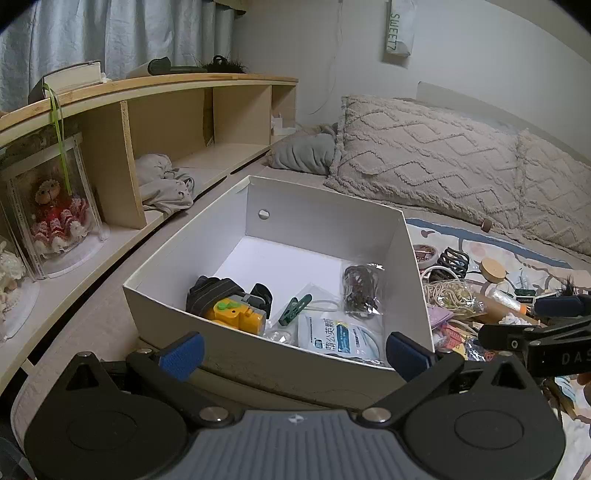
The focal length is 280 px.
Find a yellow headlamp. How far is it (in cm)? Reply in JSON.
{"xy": [236, 314], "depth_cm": 27.9}
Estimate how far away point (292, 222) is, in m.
0.467
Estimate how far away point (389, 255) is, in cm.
43.2
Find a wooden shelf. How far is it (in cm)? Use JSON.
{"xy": [166, 122], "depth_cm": 71.6}
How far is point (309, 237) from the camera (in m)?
0.476
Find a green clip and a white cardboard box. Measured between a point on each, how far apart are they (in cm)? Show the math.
Green clip: at (295, 304), depth: about 34.4 cm
White cardboard box: at (207, 243), depth: about 35.2 cm
Offset across the image: about 14.1 cm
Depth offset = 35.2 - 34.4 = 0.8 cm
Total distance = sqrt(offset across the image^2 + depth offset^2) = sqrt(14.1^2 + 0.8^2) = 14.1 cm
